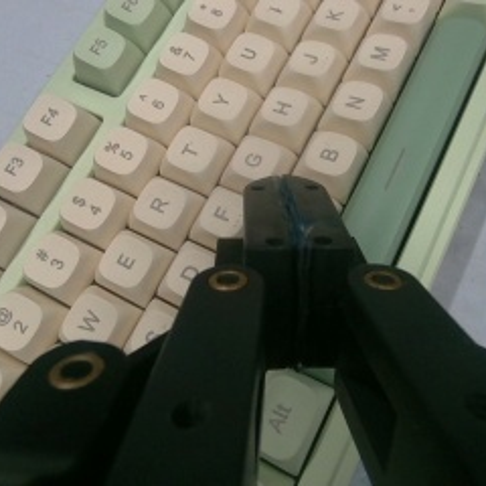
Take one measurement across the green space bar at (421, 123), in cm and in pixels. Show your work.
Actual size ≈ 1.7 cm
Edge pixels: (393, 111), (448, 136)
Size in the image = √((448 - 393)² + (136 - 111)²) = 60 px
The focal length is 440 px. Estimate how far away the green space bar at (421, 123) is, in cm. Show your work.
Depth = focal length · actual size / size in the image = 440 · 1.7 / 60 = 12.5 cm
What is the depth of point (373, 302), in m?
0.07
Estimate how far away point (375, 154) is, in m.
0.13
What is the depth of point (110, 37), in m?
0.14
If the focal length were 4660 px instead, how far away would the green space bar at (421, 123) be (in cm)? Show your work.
Depth = focal length · actual size / size in the image = 4660 · 1.7 / 60 = 132.0 cm
